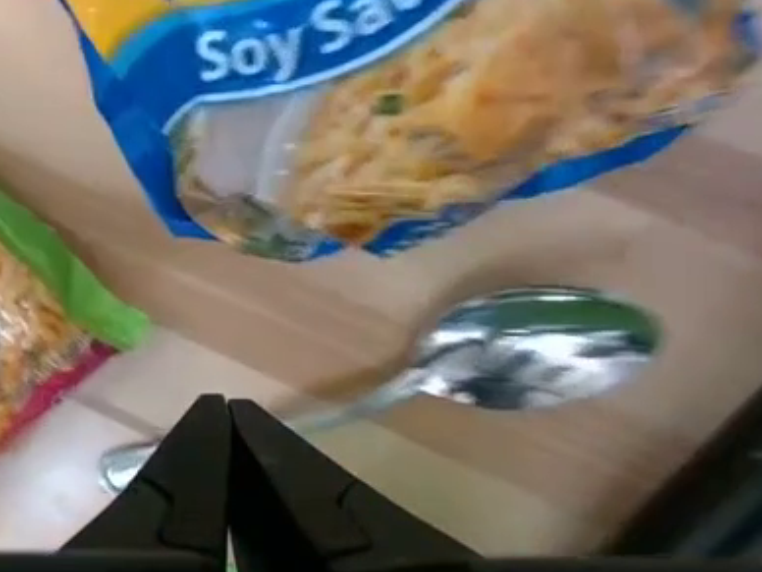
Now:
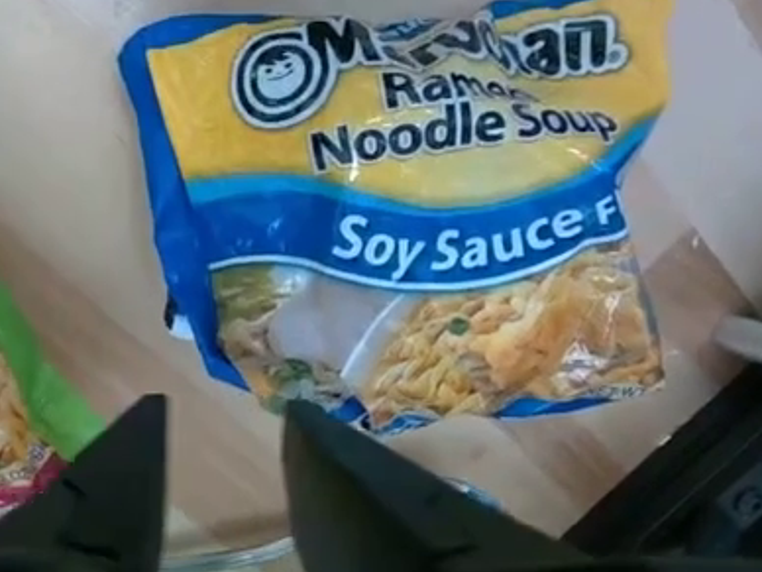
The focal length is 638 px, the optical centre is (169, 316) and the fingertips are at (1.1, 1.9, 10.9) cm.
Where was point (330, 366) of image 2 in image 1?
[248, 193]
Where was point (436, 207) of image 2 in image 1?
out of view
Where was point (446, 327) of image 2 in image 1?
[375, 110]
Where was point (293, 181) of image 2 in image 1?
[162, 22]
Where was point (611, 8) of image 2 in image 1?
out of view
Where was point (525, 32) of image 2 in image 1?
out of view
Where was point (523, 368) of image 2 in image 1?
[514, 126]
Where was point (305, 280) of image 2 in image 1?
[203, 115]
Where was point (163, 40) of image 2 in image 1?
out of view
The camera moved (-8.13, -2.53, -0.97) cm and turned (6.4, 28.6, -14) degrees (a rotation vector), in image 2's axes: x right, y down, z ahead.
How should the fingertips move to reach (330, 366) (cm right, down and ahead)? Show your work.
Same point in image 1: (248, 193)
Lens distortion: small
Corrected for the turn = (248, 193) rotated by (-6.4, -28.6, 14) degrees = (-58, 245)
Disparity in x = -58 - 330 = -388 px
Pixels from centre = -58 - 169 = -227 px
Depth = (focal length * move right - pixels from centre * move ahead) / disparity = (638 * (-8.13) - (-227) * (-0.97)) / (-388) = (-5186.94 - 220.19) / (-388) = -5407.13 / (-388) = 13.9 cm
Right of the camera = (x - centre x) * depth / focal length = (330 - 169) * 13.9 / 638 = 3.5 cm
Down from the camera = (y - centre y) * depth / focal length = (366 - 316) * 13.9 / 638 = 1.1 cm
Offset = (right, down, depth) - fingertips = (3.5, 1.1, 13.9) - (1.1, 1.9, 10.9) = (2.4, -0.8, 3.0) cm
Between the fingers? no
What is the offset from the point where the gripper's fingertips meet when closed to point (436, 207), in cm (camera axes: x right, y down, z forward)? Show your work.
Same point in image 1: out of view, so can't triangulate
Depth by eye: about 13.4 cm
Right of the camera = (x - centre x) * depth / focal length = (436 - 169) * 13.4 / 638 = 5.6 cm
Down from the camera = (y - centre y) * depth / focal length = (207 - 316) * 13.4 / 638 = -2.3 cm
Offset = (right, down, depth) - fingertips = (5.6, -2.3, 13.4) - (1.1, 1.9, 10.9) = (4.5, -4.2, 2.5) cm
Between the fingers? no
